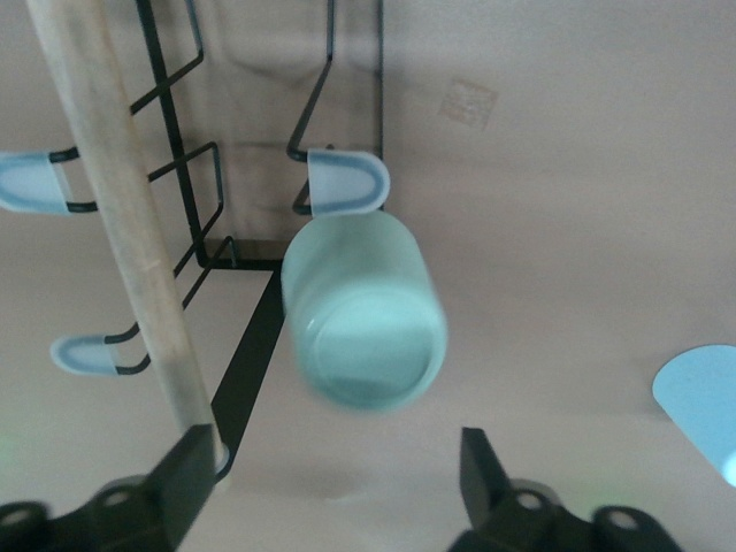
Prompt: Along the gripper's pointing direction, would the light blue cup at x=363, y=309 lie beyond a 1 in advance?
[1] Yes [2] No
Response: 2

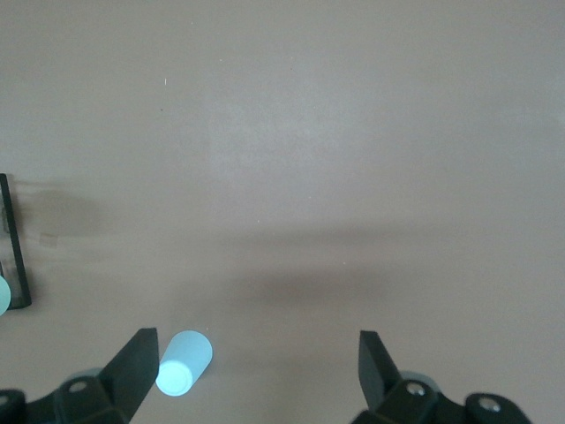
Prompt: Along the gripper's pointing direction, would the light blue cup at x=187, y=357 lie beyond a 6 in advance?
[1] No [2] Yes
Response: 2

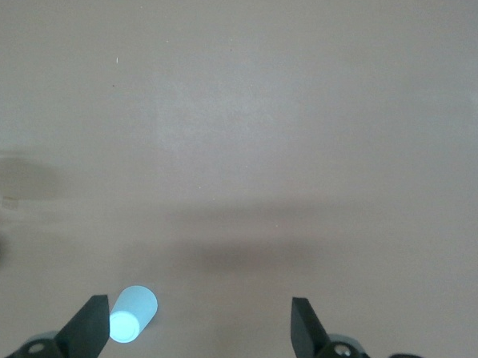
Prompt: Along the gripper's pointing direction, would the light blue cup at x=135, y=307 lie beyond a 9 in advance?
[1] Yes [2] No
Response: 1

